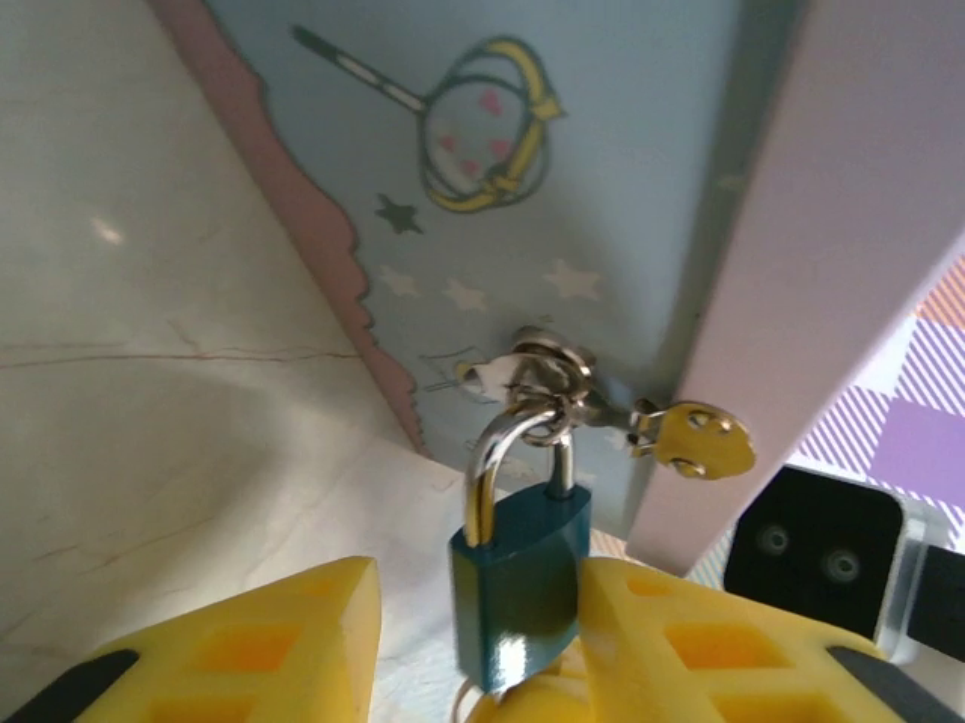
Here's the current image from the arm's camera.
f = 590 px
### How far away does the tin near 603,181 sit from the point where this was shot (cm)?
5.3 cm

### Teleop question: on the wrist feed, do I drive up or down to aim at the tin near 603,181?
up

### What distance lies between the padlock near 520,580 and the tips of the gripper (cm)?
0.9 cm

